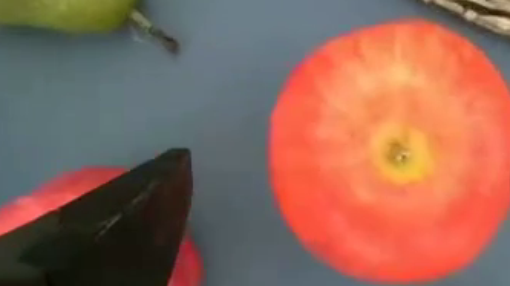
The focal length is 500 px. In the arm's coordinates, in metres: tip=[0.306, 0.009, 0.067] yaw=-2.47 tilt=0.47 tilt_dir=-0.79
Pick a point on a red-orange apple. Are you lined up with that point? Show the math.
Red-orange apple: pixel (394, 152)
Spot straight below the gripper: (348, 162)
Error right in the image ≈ 0.011 m
Error up in the image ≈ 0.003 m
Image right, in the arm's axes = (cos(yaw), sin(yaw)) = (cos(-2.47), sin(-2.47)) = (-0.783, -0.622)
Image up, in the arm's axes = (-sin(yaw), cos(yaw)) = (0.622, -0.783)
Move = error right * image right + error up * image up = 0.011 * (-0.783, -0.622) + 0.003 * (0.622, -0.783) = (-0.007, -0.009) m
Goal = tip + move = (0.306, 0.009) + (-0.007, -0.009) = (0.299, 0.000) m
Length of the move = sqrt((-0.007)^2 + (-0.009)^2) = 0.011 m
Lined up (within 0.02 m)? 0.011 < 0.02, so yes
